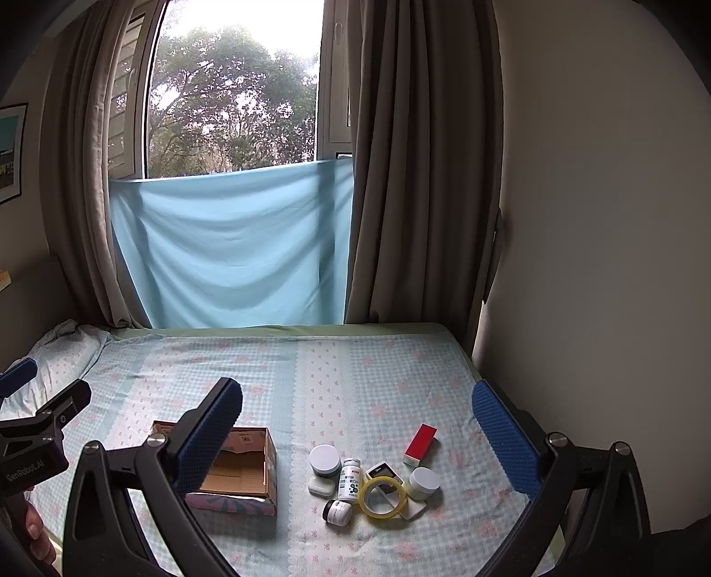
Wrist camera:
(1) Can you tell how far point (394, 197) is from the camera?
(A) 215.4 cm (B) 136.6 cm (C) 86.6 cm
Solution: (C) 86.6 cm
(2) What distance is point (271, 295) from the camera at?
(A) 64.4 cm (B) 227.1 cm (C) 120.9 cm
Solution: (C) 120.9 cm
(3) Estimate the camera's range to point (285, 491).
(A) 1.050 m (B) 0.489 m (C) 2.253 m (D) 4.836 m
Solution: (B) 0.489 m
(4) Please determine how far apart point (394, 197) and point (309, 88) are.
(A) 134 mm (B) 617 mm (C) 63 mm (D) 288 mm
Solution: (B) 617 mm
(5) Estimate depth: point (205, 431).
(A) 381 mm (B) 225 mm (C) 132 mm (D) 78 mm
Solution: (D) 78 mm
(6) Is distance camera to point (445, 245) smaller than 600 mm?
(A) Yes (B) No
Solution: (B) No
